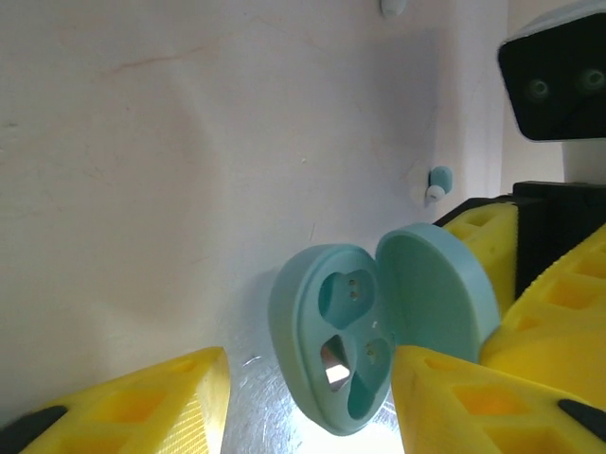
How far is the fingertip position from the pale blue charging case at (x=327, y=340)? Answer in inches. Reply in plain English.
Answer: The gap between the jaw tips and the pale blue charging case at (x=327, y=340) is about 0.4 in.
